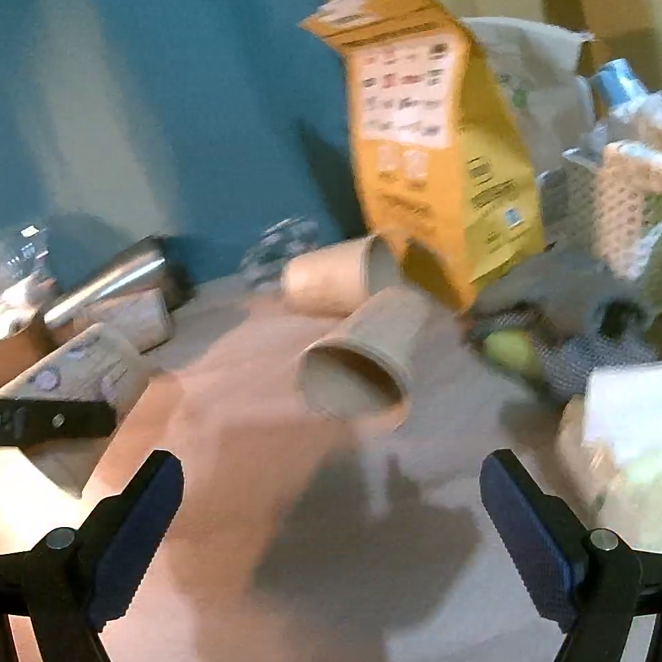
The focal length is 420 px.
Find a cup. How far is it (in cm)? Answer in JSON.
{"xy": [327, 282], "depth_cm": 34.0}
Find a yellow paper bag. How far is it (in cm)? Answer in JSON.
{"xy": [443, 169], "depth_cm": 26.2}
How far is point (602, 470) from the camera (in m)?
0.151
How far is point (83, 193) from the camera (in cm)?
41.9
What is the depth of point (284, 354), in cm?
35.1
